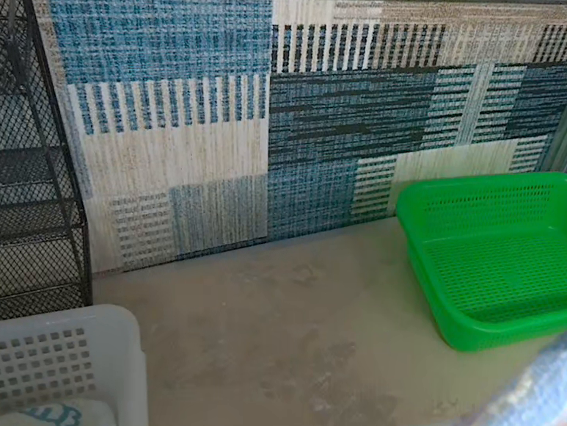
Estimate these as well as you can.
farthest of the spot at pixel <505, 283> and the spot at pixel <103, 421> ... the spot at pixel <505, 283>
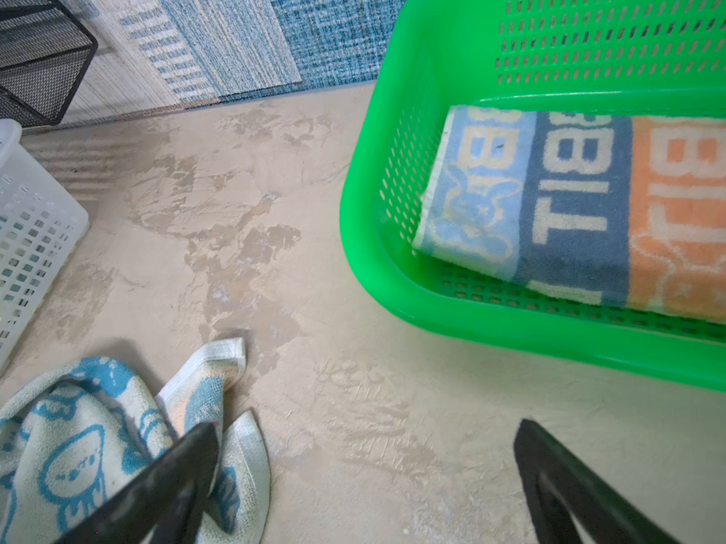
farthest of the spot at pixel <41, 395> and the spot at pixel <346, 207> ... the spot at pixel <41, 395>
